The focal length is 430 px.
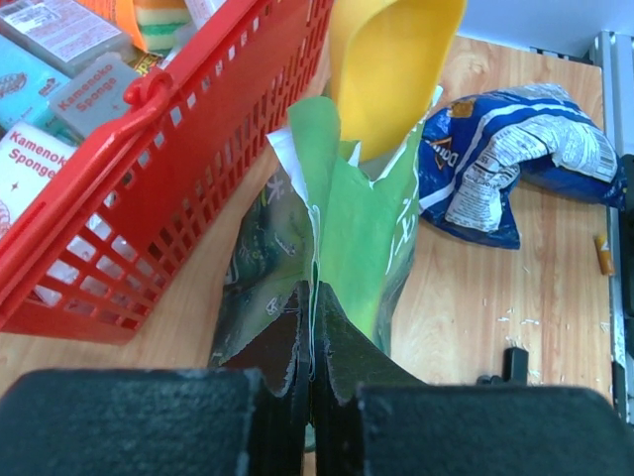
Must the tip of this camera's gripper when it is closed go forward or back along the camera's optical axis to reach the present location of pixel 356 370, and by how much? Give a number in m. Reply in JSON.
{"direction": "back", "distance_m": 0.071}

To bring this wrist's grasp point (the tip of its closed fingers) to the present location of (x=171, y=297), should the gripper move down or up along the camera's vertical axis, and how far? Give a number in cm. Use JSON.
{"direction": "down", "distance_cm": 3.8}

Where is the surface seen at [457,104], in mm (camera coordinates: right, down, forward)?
(148, -140, 452)

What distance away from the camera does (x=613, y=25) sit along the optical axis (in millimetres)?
591

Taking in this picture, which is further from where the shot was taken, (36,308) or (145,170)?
(145,170)

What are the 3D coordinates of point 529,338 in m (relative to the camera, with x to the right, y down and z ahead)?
(0.209, 0.099, 0.418)

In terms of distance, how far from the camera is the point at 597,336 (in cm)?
42.3

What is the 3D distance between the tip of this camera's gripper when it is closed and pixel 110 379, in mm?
117

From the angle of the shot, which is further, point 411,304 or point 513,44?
point 513,44

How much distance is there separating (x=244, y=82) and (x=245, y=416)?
0.32 m

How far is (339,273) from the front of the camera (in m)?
0.17

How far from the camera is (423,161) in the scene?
44.4cm

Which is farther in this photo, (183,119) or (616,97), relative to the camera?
(616,97)

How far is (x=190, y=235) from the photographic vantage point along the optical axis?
38.9 cm

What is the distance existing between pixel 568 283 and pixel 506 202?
12.5 cm

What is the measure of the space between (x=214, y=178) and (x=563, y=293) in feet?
1.20

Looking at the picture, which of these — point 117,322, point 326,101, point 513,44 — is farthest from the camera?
point 513,44

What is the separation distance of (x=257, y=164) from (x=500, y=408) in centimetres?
46.6

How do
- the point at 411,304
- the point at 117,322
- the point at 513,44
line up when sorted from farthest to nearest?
the point at 513,44
the point at 411,304
the point at 117,322

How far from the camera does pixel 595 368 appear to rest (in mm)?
410

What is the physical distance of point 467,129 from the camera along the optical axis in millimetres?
431

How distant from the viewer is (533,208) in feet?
1.57

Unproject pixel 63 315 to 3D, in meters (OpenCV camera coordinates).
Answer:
(-0.150, 0.046, 0.252)

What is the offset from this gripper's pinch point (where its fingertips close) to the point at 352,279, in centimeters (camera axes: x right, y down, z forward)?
(1.7, -0.1, 3.4)

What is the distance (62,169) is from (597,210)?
521mm

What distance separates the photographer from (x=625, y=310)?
1.419 ft

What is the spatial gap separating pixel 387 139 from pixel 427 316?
0.24m
